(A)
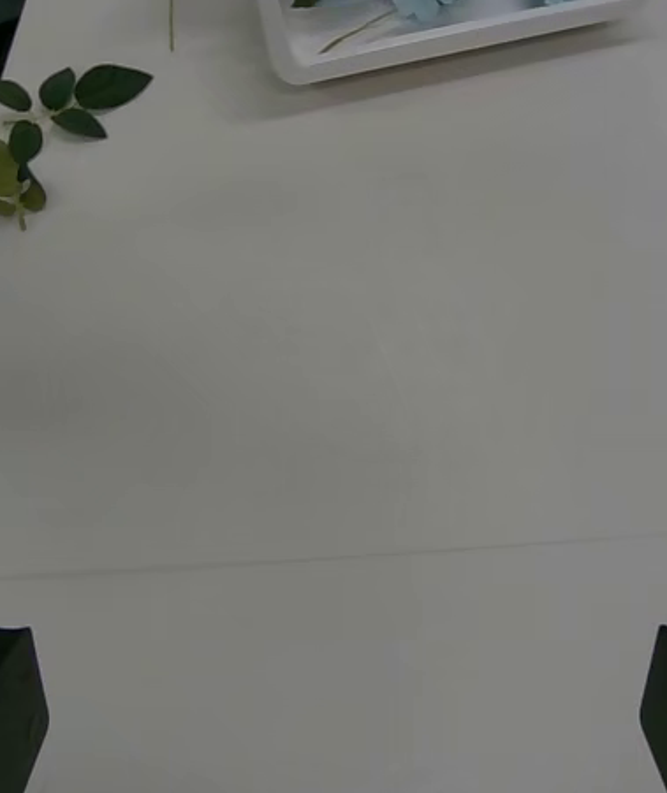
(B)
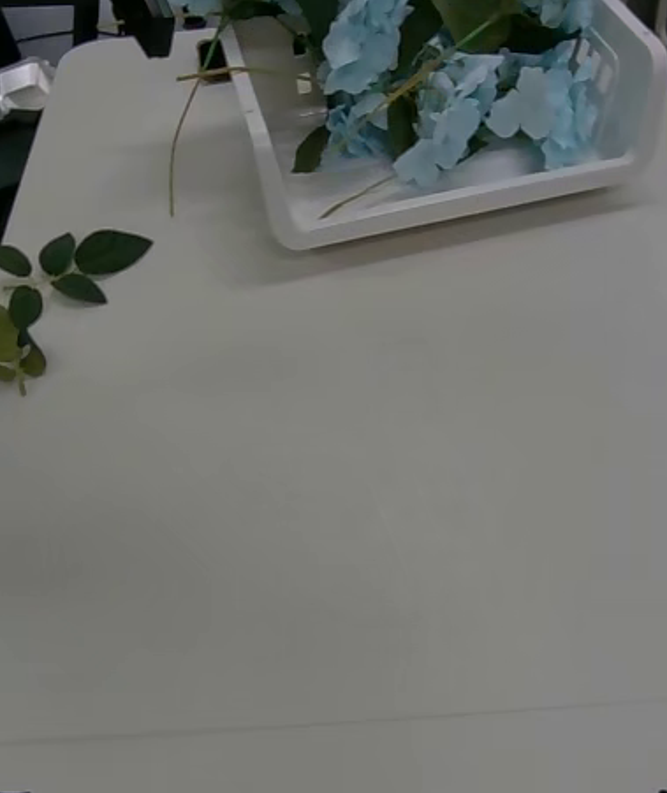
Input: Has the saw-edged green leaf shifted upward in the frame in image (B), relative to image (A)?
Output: No.
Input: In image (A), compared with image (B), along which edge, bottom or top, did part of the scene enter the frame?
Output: Bottom.
